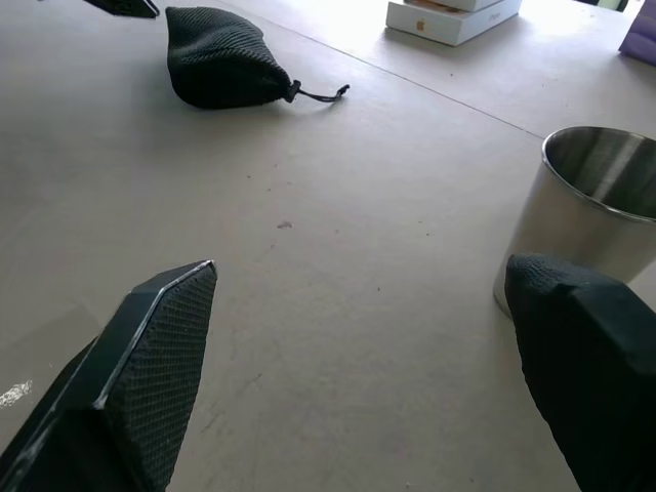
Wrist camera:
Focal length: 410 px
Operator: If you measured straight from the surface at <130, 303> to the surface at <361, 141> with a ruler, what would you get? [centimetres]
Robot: Roughly 25.9 centimetres.
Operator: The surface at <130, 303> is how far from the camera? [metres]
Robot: Somewhere near 0.071 metres.
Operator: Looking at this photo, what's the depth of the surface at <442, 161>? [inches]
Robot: I'd estimate 11.5 inches.
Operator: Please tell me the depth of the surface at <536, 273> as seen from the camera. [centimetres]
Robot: Its depth is about 8.5 centimetres.
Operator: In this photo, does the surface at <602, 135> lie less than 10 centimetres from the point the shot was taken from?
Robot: Nope
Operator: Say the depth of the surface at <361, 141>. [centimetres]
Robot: About 30.6 centimetres from the camera.
